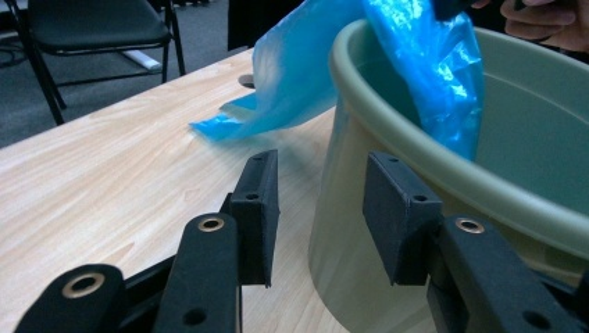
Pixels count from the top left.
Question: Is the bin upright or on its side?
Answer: Upright

Question: Depth reading at the bin wall at (347, 264)?
Answer: 212 mm

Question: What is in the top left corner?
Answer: It is a dark chair with thin black legs.

Question: Which of the point at (149, 143) and the point at (110, 38) is at the front, depth-wise?
Answer: the point at (149, 143)

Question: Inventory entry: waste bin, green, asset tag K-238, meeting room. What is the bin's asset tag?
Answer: The bin's asset tag is K-238.

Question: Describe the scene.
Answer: A black two-jaw gripper is in front of a pale green bin standing on a light wood-grain table. A shiny blue plastic sheet or bag hangs over the bin's rim, and part of a hand shows at the top right. A dark chair stands on a grey floor in the background.

